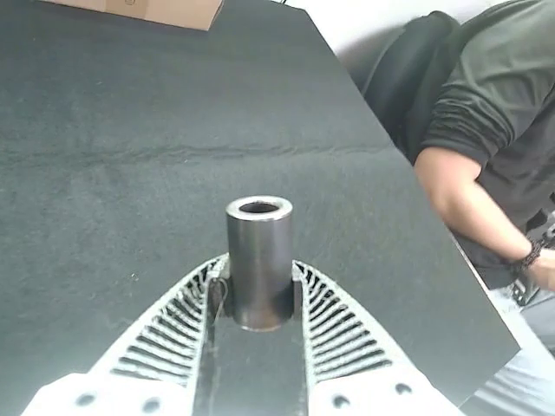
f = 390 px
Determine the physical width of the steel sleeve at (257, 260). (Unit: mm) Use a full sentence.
To grasp the steel sleeve at (257, 260), the gripper must open about 19 millimetres.
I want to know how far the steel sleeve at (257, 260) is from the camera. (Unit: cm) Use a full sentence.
The steel sleeve at (257, 260) sits 11.6 centimetres from the camera.
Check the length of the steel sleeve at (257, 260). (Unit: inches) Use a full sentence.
The length of the steel sleeve at (257, 260) is about 1.7 inches.
